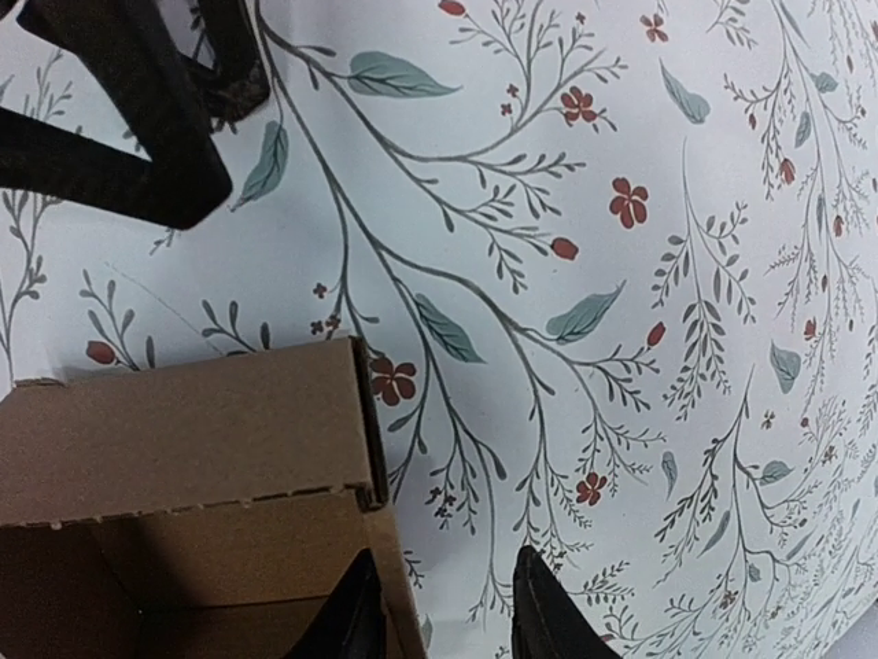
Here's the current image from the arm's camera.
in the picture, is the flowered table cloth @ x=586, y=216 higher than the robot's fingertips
Yes.
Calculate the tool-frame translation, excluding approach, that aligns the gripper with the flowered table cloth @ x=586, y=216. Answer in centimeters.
It's 5 cm to the right and 6 cm up.
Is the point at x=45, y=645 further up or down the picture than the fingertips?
In the picture, the point at x=45, y=645 appears further down.
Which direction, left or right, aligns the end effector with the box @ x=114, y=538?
Left, I think.
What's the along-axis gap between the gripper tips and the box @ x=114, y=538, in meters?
It's 0.02 m.
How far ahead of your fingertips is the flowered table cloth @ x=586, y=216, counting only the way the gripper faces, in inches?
Roughly 3 in.
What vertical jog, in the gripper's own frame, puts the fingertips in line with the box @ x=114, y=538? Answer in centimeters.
The up/down offset of the box @ x=114, y=538 from the tool axis, in the gripper frame, is 3 cm down.
